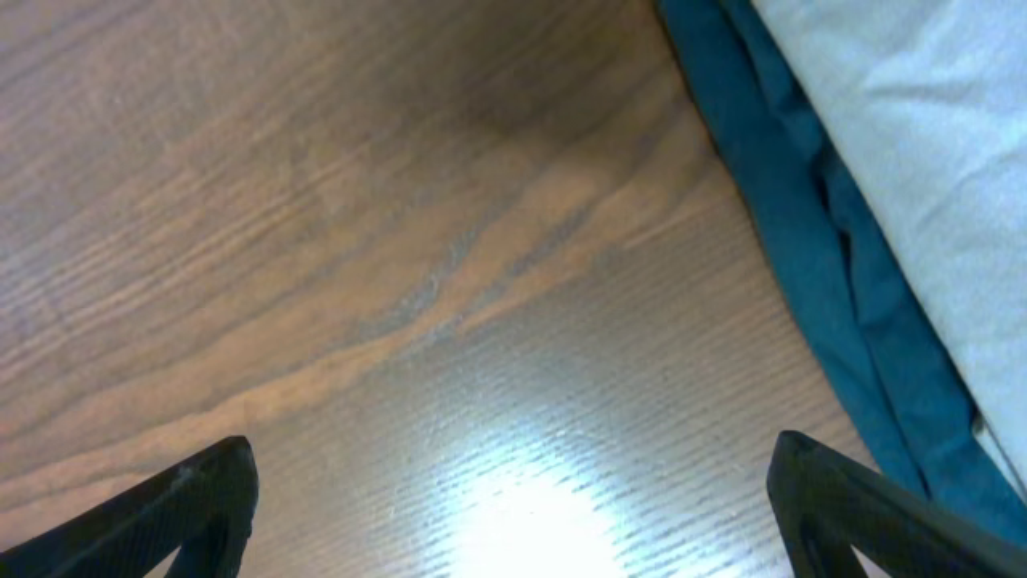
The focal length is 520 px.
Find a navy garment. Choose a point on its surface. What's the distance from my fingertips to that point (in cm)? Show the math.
Where the fingertips would meet: at (507, 478), depth ≈ 9.5 cm
Navy garment: at (860, 320), depth ≈ 19.3 cm
Forward = object depth - fingertip depth = 19.3 - 9.5 = 9.8 cm
Right of the fingertips ≈ 13.2 cm
Down from the fingertips ≈ -2.2 cm
Straight-line distance = √(forward² + right² + down²) = √(9.8² + 13.2² + (-2.2)²) = 16.6 cm
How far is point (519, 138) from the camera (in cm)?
21.3
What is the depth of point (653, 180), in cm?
20.6
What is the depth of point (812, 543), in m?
0.079
